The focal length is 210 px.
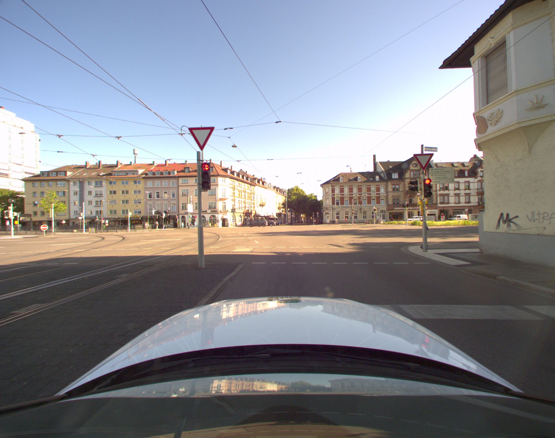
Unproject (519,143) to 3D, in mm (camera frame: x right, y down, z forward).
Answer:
(7198, -2217, 6279)

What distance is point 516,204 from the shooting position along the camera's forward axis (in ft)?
21.3

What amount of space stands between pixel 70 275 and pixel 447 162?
256ft

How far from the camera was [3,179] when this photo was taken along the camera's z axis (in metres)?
72.9

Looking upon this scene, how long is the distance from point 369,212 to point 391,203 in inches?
253

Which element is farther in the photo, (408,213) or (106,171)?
(106,171)

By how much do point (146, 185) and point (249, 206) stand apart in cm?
3082

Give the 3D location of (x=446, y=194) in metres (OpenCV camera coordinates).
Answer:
(45.39, -6.37, 56.97)

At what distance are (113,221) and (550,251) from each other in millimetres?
79297

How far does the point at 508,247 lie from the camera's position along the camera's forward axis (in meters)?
6.70

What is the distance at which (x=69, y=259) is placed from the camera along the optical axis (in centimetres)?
837

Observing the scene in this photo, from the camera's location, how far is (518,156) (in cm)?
641

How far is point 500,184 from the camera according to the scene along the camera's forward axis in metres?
6.98

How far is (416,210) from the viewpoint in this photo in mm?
56416

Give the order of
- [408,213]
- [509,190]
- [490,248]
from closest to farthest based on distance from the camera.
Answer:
[509,190] < [490,248] < [408,213]

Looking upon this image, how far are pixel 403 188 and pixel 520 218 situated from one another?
5764cm

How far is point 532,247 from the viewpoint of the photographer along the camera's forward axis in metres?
6.05

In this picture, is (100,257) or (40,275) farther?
(100,257)

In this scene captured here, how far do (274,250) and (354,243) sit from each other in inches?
201

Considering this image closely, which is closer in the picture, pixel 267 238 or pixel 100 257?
pixel 100 257

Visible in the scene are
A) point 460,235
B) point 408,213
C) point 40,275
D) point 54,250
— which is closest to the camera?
point 40,275

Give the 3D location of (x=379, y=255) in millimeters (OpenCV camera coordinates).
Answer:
(3921, 1484, 8315)

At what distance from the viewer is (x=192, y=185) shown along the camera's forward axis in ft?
191
